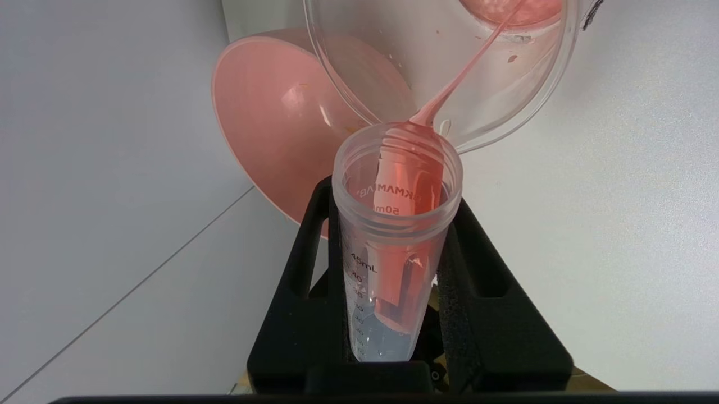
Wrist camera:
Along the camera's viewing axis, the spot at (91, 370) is 35.9 centimeters out.
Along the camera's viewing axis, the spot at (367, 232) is 9.3 centimeters out.
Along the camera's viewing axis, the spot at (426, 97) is 24.8 centimeters out.
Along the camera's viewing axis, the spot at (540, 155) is 22.5 centimeters out.
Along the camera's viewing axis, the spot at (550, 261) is 27.6 centimeters out.
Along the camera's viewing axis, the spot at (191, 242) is 39.8 centimeters out.
